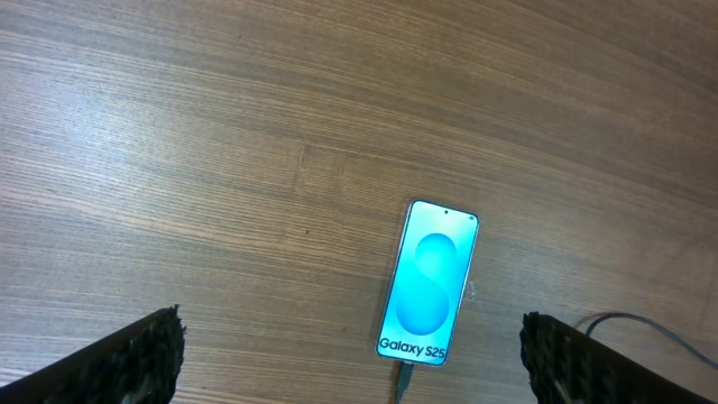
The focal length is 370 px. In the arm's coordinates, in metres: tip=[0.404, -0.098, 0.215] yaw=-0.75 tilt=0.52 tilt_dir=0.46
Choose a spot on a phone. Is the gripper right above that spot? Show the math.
Phone: at (440, 235)
Going straight down, the gripper lands at: (306, 247)
Gap right in the picture: about 0.122 m
Gap up in the picture: about 0.010 m
Picture right, in the arm's axes = (cos(yaw), sin(yaw)) = (cos(-0.75), sin(-0.75)) = (0.732, -0.682)
Picture up, in the arm's axes = (-sin(yaw), cos(yaw)) = (0.682, 0.732)
Move = gap right * picture right + gap up * picture up = 0.122 * (0.732, -0.682) + 0.010 * (0.682, 0.732) = (0.096, -0.076) m
New position = tip + move = (0.404, -0.098) + (0.096, -0.076) = (0.500, -0.174) m
Distance to move = sqrt(0.096^2 + (-0.076)^2) = 0.122 m
Lined up (within 0.02 m)? 0.122 >= 0.02, so no
